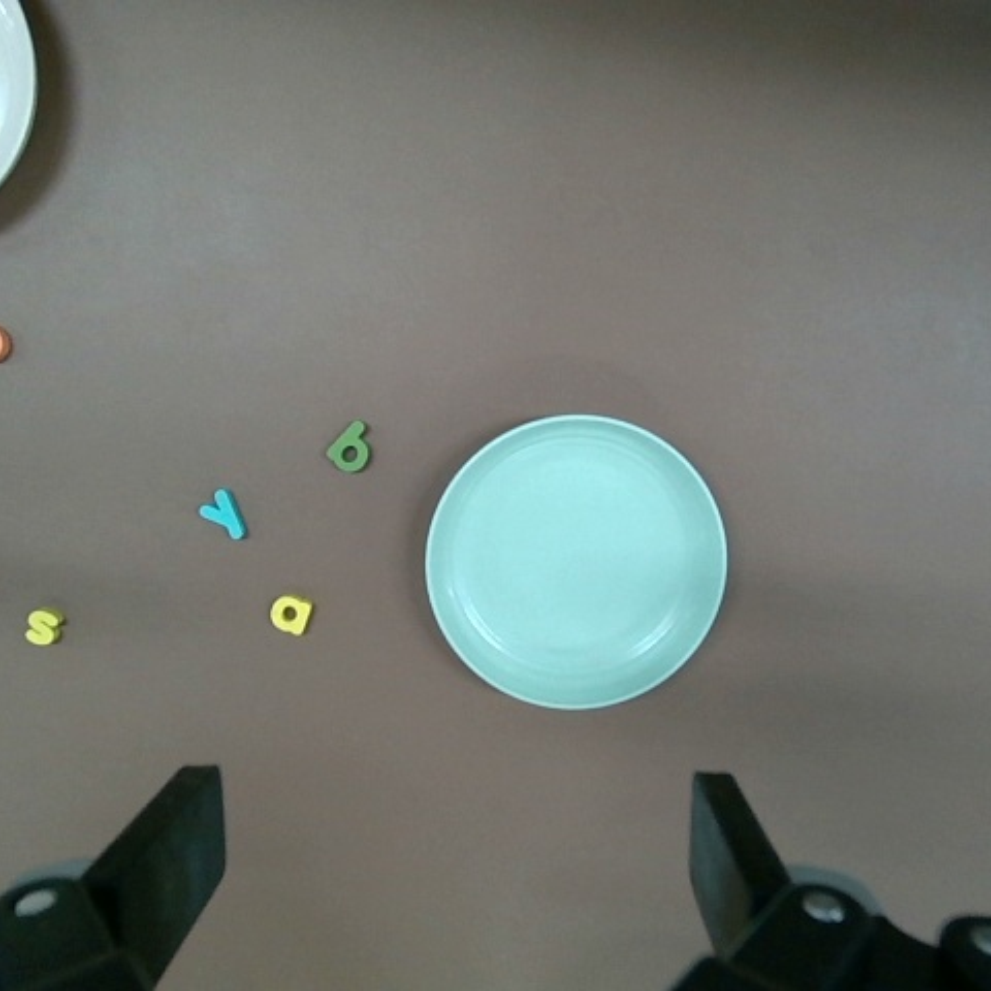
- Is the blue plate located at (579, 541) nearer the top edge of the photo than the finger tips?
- Yes.
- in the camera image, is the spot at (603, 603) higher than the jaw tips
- Yes.
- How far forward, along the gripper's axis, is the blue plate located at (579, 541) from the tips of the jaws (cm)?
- Approximately 38.3 cm.
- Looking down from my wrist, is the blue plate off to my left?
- No.
